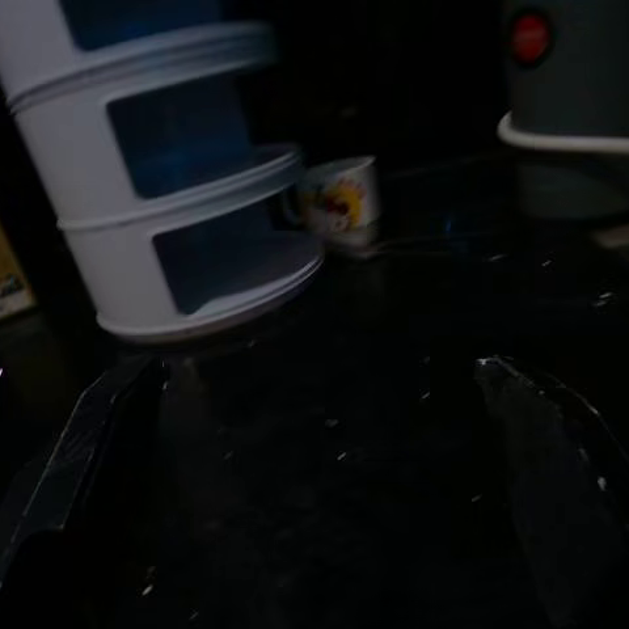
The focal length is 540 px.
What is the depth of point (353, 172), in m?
0.520
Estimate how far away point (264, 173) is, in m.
0.432
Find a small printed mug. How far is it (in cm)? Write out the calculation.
Location: (340, 199)
Opposite edges: (303, 212), (379, 202)
Span in pixels = sqrt((379 - 303)^2 + (212 - 202)^2) = 77 px
True span: about 7.8 cm
Depth = focal length * true span / span in pixels = 540 * 7.8 / 77 = 54.7 cm
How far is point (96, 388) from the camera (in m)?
0.085
